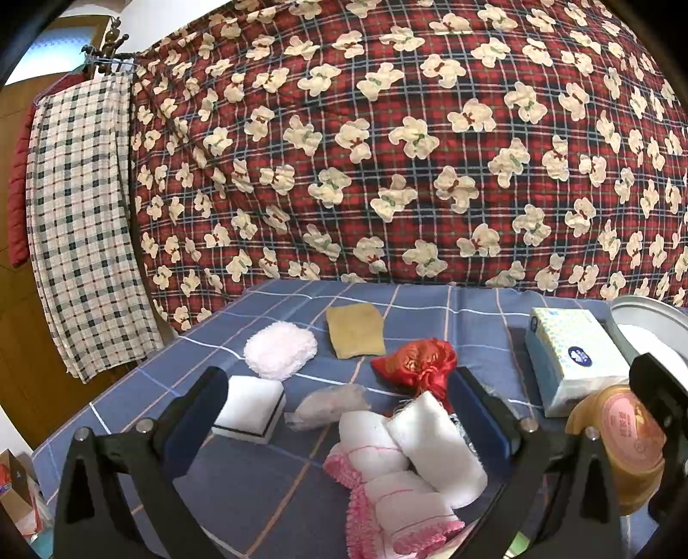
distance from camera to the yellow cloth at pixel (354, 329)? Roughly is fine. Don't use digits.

Eleven inches.

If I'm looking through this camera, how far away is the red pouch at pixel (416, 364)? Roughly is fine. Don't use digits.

Eight inches.

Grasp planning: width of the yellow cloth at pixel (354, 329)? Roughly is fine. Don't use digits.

Two inches.

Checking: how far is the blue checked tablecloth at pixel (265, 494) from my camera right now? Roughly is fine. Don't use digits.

Six inches.

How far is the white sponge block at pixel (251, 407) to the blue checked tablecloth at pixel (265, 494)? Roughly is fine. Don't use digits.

Three inches.

